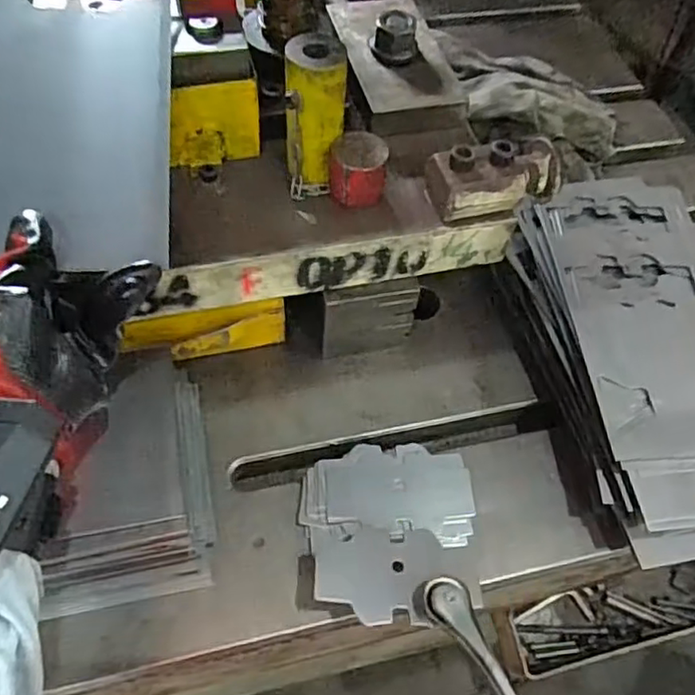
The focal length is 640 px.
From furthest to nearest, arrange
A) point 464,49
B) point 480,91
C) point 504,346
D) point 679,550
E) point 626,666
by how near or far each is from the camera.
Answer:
point 626,666
point 464,49
point 480,91
point 504,346
point 679,550

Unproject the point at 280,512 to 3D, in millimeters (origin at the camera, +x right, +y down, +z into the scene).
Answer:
(-49, 120, 466)

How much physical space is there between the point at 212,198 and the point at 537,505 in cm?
33.4

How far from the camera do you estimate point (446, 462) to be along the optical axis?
0.484 meters

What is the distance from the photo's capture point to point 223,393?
0.515 meters

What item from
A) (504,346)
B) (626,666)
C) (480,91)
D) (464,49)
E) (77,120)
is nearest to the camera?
(77,120)

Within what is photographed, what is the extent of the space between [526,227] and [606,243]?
0.069 metres

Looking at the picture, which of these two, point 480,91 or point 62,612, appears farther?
point 480,91

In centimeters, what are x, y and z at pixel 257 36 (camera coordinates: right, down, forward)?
(-6.7, -23.1, 47.4)

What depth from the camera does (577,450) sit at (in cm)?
48.9

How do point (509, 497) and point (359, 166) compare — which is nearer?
point (359, 166)

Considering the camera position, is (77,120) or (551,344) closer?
(77,120)

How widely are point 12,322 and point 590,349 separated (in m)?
0.389

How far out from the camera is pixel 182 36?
0.422m

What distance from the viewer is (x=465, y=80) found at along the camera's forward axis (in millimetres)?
700

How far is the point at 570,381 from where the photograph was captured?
497mm

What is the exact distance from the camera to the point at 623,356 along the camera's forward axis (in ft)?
1.586

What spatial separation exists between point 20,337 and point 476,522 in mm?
330

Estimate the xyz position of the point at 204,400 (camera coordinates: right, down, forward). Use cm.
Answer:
(-11.4, 4.2, 50.9)

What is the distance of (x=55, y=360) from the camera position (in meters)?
0.323

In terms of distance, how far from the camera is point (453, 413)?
0.533m

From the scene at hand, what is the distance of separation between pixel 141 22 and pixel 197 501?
0.319 meters

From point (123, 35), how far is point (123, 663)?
16.05 inches
